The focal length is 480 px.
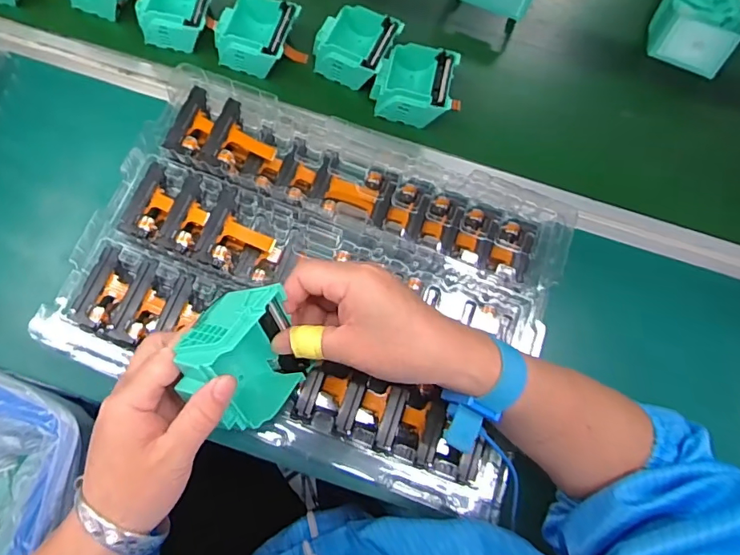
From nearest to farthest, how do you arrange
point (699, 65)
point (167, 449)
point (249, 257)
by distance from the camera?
point (167, 449) → point (249, 257) → point (699, 65)

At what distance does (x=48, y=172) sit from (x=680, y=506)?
0.59 m

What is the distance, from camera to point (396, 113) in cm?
51.8

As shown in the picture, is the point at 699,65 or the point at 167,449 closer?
the point at 167,449

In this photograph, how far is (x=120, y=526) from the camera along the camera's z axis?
24.8cm

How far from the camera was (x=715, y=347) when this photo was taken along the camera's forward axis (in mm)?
564

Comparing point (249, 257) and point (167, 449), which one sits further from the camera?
point (249, 257)

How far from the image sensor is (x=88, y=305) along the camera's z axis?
36.5 centimetres

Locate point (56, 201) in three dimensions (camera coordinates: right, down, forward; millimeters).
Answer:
(-322, -78, 466)

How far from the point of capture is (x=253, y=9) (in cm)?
51.2

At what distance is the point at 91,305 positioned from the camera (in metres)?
0.37

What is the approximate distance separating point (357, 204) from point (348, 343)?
0.19 m

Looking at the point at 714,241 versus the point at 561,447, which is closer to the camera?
the point at 561,447

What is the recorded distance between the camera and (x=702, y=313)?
556 mm

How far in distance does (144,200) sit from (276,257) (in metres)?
0.12

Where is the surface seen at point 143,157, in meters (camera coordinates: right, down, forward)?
(-0.197, -0.104, 0.403)

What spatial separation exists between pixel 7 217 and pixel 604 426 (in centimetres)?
55.0

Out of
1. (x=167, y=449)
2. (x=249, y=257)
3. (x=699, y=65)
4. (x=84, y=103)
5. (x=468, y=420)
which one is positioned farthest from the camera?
(x=699, y=65)

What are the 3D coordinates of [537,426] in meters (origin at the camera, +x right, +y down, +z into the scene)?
(0.110, 0.099, 0.336)

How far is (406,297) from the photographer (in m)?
0.29

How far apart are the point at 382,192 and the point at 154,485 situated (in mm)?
304

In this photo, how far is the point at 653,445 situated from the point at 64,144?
58.3cm

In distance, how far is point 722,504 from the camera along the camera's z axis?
0.29m
